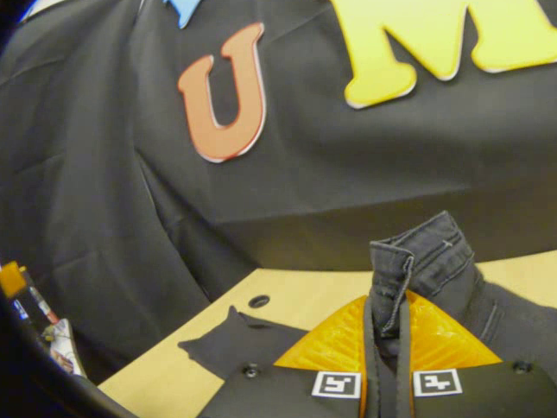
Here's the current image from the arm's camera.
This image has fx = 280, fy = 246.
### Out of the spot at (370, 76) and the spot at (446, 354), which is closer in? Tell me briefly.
Pretty sure it's the spot at (446, 354).

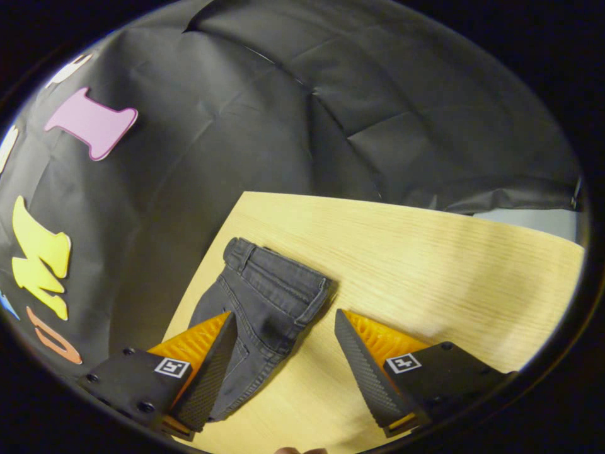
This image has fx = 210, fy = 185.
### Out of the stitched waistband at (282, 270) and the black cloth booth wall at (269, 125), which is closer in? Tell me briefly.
Pretty sure it's the stitched waistband.

